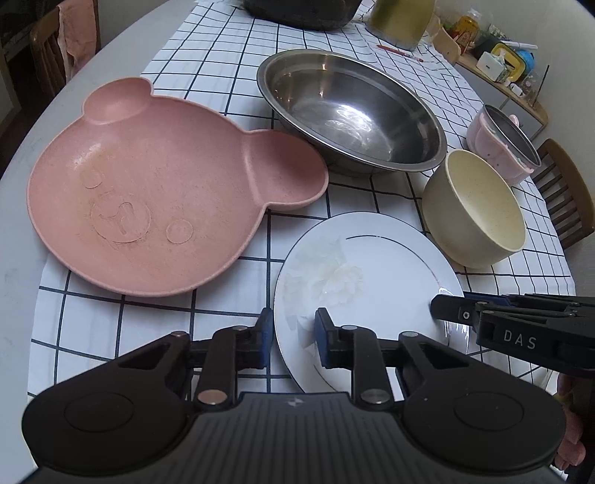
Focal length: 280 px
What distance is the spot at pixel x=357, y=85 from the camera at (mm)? 275 mm
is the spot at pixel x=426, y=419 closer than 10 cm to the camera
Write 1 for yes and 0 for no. 1
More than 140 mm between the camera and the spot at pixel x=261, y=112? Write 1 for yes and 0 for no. 1
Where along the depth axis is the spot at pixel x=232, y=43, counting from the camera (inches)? 12.8 in
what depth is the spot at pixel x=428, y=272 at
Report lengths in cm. 20.0 cm
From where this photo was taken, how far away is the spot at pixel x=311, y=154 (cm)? 20.0 cm
